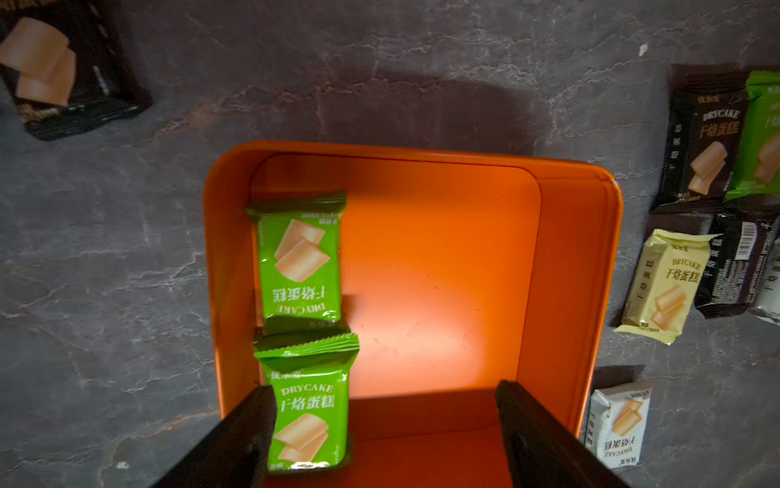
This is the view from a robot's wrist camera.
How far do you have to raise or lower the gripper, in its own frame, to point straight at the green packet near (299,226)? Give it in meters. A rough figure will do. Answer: Up: 0.03 meters.
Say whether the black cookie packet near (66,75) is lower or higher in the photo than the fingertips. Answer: Higher.
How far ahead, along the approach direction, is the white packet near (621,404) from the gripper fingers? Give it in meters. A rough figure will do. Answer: 0.08 meters.
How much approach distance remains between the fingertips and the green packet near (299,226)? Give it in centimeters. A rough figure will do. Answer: Roughly 7 centimeters.
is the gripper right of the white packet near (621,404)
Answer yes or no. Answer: No
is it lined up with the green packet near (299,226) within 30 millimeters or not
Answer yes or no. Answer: No
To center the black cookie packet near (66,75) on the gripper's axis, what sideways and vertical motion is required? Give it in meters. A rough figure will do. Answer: Left: 0.14 meters, then up: 0.10 meters.
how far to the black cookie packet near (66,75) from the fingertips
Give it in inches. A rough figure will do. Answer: roughly 7 inches
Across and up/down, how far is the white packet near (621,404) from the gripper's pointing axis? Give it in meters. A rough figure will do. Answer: Right: 0.18 meters, then down: 0.12 meters.
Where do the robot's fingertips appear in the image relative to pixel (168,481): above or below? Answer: Above.
